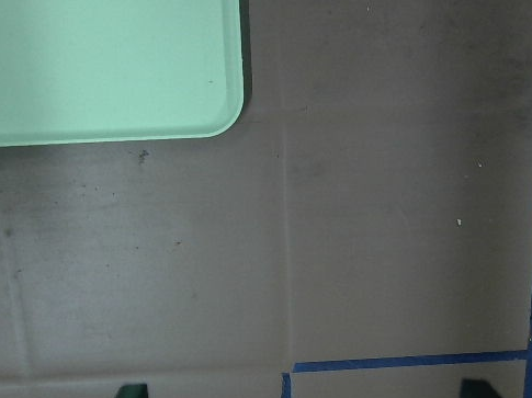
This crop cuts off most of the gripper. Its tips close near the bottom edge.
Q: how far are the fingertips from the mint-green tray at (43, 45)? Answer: The mint-green tray at (43, 45) is 367 millimetres away.
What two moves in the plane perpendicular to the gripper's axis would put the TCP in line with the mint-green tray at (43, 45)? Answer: Go 191 millimetres left and 165 millimetres up.
